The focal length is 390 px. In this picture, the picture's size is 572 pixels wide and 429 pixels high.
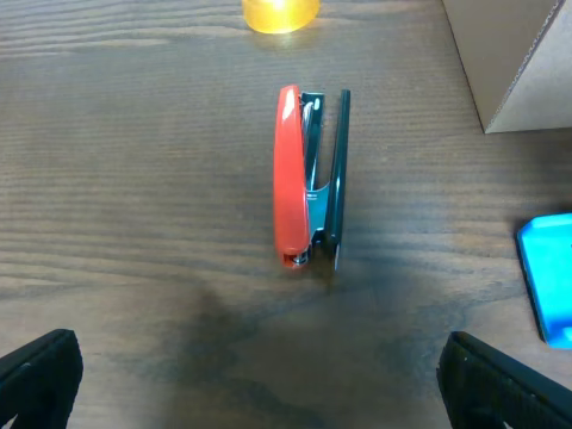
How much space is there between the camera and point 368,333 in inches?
6.66

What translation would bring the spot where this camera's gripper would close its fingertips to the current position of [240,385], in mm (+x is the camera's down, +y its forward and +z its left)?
(39, 68, 11)

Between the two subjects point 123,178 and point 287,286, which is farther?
point 123,178

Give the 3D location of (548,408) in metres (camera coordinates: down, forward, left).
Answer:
(0.031, 0.064, -0.042)

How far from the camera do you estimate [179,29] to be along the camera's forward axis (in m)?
0.277

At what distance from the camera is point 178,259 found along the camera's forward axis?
0.629 feet

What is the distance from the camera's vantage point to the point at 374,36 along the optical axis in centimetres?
25.5

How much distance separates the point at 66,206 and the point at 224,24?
167mm

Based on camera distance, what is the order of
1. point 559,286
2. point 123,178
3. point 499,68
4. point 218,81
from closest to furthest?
point 559,286 → point 499,68 → point 123,178 → point 218,81

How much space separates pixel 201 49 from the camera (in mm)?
264

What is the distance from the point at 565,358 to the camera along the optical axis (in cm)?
16.0

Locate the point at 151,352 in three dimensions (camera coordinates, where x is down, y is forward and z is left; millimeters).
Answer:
(63, 171, 61)

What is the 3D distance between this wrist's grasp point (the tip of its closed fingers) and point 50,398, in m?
0.046

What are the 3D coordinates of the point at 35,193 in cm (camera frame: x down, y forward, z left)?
(-1.2, 21.8, 14.9)

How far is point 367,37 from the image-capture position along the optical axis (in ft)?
0.836

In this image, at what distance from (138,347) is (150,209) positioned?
73 millimetres

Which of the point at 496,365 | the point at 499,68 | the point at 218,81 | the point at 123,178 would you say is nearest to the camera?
the point at 496,365

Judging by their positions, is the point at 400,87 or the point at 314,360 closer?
the point at 314,360

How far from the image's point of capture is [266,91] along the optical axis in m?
0.240

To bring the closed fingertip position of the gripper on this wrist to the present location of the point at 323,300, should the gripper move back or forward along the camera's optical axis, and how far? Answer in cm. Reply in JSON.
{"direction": "forward", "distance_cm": 8.2}

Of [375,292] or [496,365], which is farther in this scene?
[375,292]

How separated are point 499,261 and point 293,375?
10.5 centimetres

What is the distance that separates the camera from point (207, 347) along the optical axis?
17.1 centimetres

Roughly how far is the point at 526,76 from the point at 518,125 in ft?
0.126

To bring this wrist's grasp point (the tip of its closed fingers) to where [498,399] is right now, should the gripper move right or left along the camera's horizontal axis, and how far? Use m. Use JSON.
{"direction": "right", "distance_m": 0.049}

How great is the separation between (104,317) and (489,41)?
0.232 m
